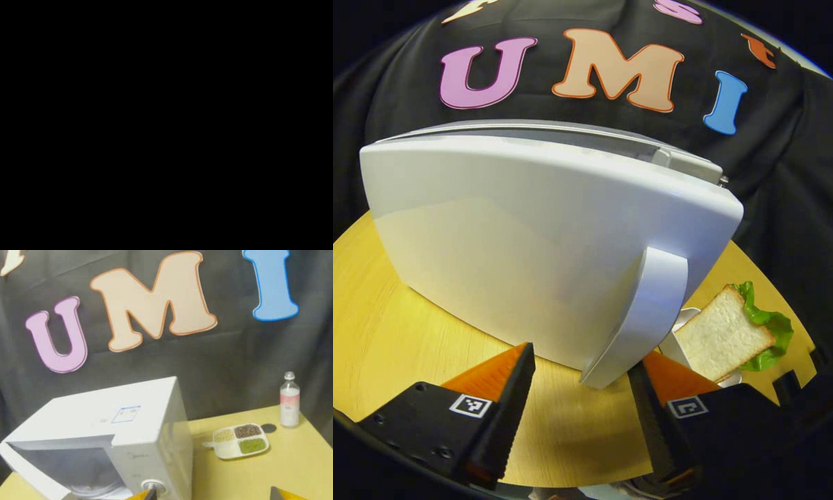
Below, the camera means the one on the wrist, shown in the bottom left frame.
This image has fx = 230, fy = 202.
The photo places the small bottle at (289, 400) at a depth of 579mm.
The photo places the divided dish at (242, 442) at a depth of 606mm.
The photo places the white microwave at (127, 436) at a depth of 348mm.
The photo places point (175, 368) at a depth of 761mm.
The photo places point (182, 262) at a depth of 633mm.
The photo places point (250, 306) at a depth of 651mm.
